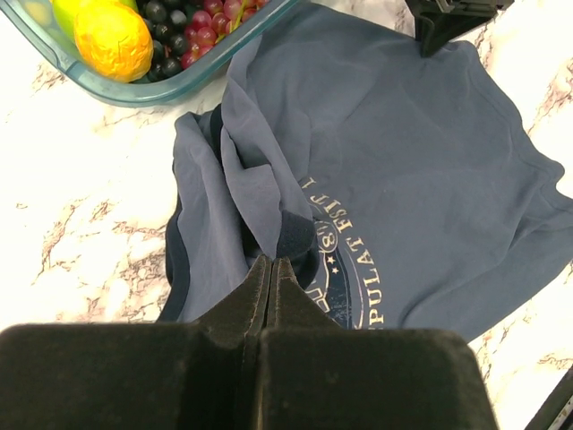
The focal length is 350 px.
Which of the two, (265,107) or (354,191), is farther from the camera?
(354,191)

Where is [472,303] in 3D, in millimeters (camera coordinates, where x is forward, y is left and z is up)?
(368, -194, -89)

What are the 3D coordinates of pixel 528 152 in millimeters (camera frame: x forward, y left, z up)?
(387, -267, 74)

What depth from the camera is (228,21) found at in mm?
330

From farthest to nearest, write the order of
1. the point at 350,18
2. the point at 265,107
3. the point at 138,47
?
the point at 350,18, the point at 265,107, the point at 138,47

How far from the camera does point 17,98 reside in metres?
0.36

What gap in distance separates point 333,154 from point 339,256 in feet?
0.35

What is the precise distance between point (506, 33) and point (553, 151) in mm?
147

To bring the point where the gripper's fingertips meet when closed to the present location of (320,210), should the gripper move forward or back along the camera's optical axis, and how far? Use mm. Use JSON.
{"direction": "forward", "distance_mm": 204}

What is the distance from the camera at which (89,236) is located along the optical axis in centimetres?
35.3

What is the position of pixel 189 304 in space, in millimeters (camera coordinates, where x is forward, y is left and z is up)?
(313, 89, -76)

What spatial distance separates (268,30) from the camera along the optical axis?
1.112ft

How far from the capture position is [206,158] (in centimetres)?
28.6

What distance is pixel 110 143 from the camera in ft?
1.19

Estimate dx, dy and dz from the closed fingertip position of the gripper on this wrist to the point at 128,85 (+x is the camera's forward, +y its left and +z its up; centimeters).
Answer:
(14.0, 12.7, 13.0)

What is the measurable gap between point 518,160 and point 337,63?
0.748ft

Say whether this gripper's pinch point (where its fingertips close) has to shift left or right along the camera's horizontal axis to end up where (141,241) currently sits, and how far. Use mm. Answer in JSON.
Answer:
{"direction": "left", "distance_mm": 144}

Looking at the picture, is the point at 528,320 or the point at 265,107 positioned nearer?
the point at 265,107

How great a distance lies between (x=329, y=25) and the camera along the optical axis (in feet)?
1.18

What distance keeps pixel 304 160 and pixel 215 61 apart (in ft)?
0.40

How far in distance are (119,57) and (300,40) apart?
0.17 metres

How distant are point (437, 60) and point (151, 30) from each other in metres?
0.30

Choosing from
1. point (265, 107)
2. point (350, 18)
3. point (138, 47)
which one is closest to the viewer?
point (138, 47)

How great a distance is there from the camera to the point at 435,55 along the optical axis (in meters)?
0.38

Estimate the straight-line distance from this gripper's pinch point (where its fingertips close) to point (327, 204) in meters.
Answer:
0.21

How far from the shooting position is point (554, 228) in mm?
382

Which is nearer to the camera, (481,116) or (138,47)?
(138,47)
